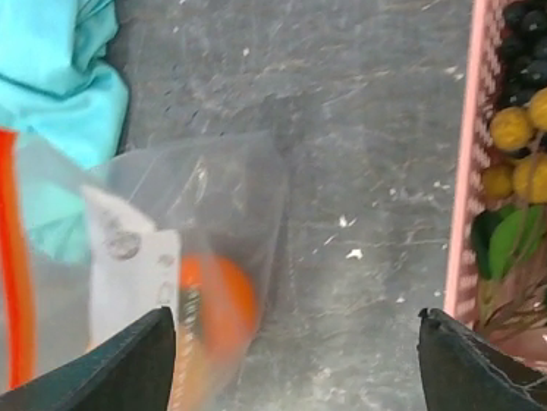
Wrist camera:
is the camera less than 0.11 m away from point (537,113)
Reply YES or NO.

NO

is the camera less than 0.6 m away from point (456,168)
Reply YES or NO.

YES

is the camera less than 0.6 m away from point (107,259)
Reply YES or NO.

YES

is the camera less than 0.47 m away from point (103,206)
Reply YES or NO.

YES

